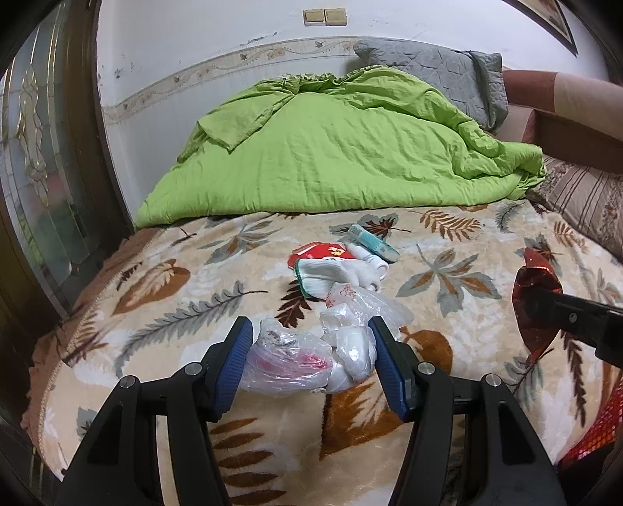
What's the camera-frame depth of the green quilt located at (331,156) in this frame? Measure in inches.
Its depth is about 22 in.
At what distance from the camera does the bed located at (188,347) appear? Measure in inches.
10 in from the camera.
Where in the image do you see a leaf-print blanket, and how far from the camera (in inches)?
(447,249), 14 in
